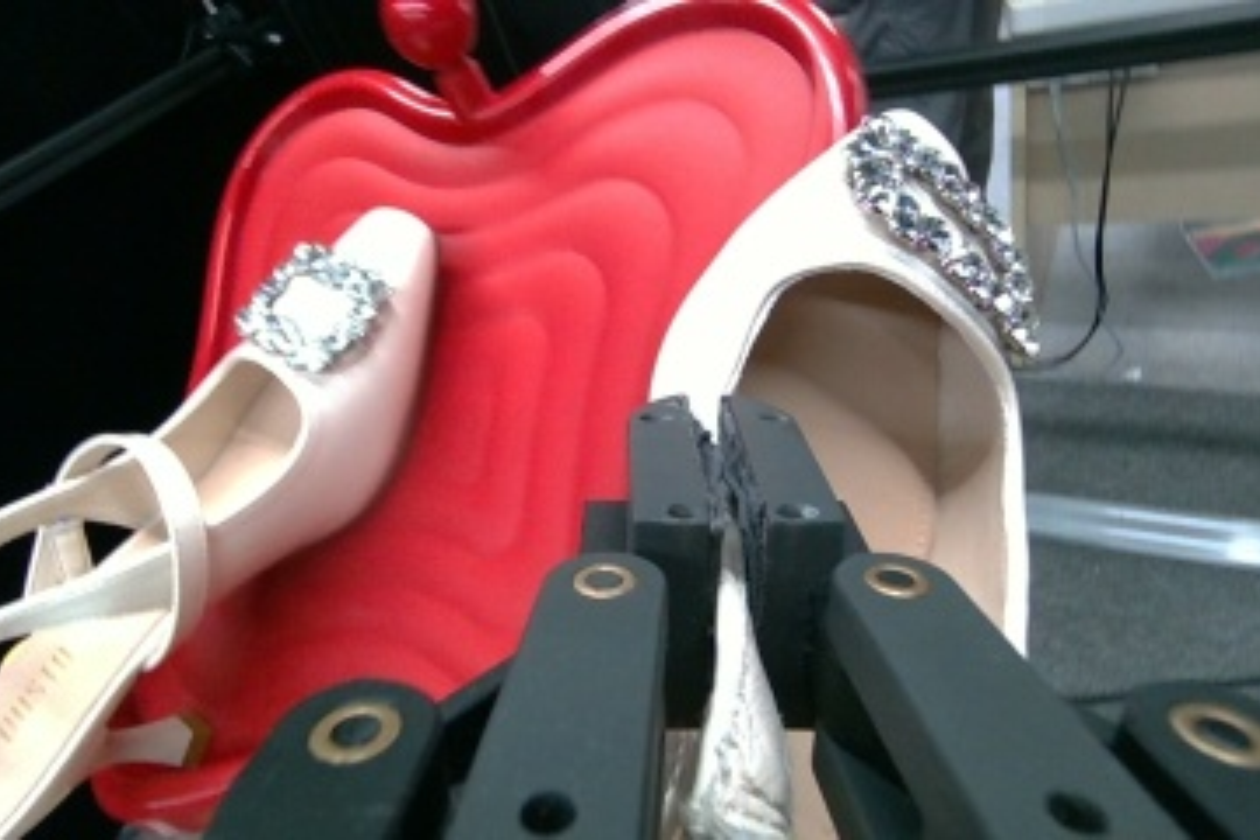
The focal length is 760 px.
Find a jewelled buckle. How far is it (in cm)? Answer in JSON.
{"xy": [306, 320], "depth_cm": 24.6}
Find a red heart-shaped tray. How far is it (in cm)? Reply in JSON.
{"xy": [586, 176], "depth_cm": 25.6}
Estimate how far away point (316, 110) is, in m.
0.336
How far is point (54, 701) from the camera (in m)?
0.228
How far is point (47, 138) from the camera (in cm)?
98.1
